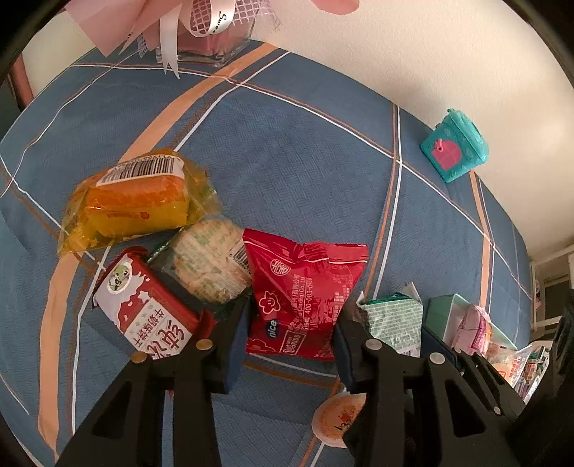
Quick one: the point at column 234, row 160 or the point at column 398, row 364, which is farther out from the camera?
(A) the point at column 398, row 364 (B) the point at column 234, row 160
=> B
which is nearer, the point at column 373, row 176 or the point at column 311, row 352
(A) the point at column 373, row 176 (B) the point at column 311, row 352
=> B
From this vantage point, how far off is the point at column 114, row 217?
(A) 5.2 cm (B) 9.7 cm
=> B
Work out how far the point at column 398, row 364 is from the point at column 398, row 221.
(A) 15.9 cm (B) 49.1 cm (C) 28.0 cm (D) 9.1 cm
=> A
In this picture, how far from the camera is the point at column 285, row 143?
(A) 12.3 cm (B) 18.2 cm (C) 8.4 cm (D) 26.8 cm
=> B
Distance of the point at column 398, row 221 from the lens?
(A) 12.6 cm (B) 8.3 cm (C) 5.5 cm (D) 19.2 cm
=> D
